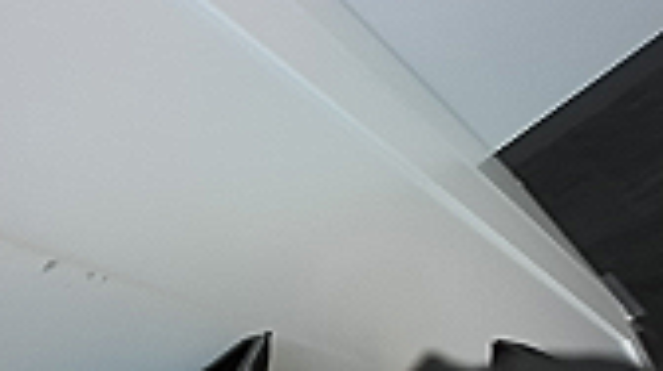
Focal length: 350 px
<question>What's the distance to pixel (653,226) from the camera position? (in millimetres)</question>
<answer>About 783 millimetres</answer>
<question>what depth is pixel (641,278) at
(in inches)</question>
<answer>About 29.9 inches</answer>
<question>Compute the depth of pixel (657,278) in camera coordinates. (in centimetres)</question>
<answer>About 73.4 centimetres</answer>
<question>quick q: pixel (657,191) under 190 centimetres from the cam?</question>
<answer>Yes</answer>
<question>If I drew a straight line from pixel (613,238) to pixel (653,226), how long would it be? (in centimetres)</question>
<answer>About 7.7 centimetres</answer>
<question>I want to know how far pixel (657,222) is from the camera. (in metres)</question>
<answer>About 0.781 metres</answer>
